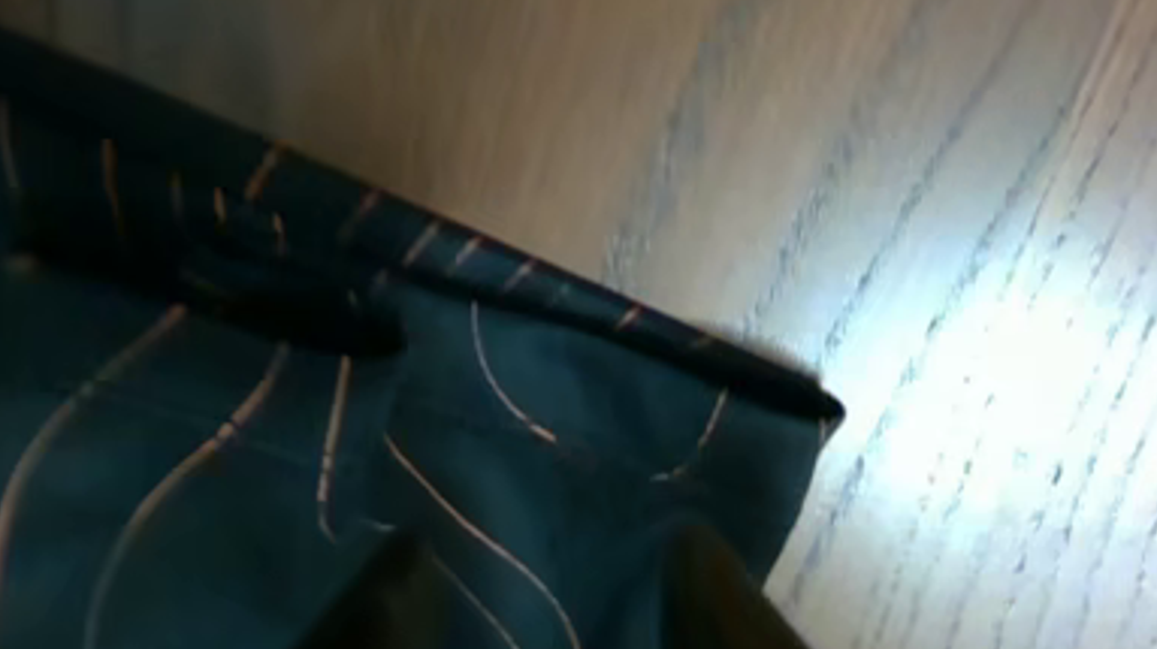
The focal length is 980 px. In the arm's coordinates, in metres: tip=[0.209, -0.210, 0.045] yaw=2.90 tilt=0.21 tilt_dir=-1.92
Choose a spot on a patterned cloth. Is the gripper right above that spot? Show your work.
Patterned cloth: pixel (46, 369)
Spot straight below the gripper: (536, 387)
Gap right in the picture: about -0.074 m
Gap up in the picture: about 0.003 m
Picture right, in the arm's axes = (cos(yaw), sin(yaw)) = (cos(2.90), sin(2.90)) = (-0.971, 0.239)
Picture up, in the arm's axes = (-sin(yaw), cos(yaw)) = (-0.239, -0.971)
Move = gap right * picture right + gap up * picture up = -0.074 * (-0.971, 0.239) + 0.003 * (-0.239, -0.971) = (0.071, -0.021) m
New position = tip + move = (0.209, -0.210) + (0.071, -0.021) = (0.280, -0.231) m
Length of the move = sqrt(0.071^2 + (-0.021)^2) = 0.074 m
Lined up (within 0.02 m)? 0.074 >= 0.02, so no
